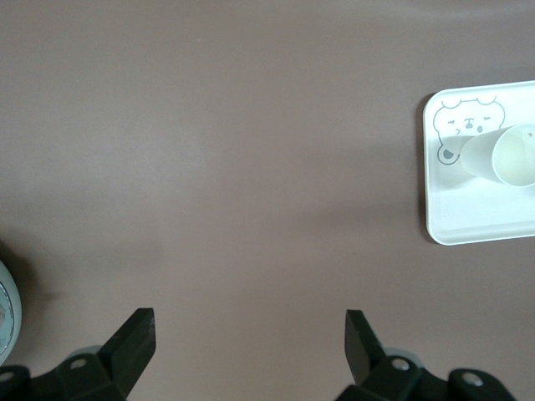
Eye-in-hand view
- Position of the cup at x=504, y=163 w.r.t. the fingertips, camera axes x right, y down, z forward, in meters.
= (0.331, -0.118, 0.275)
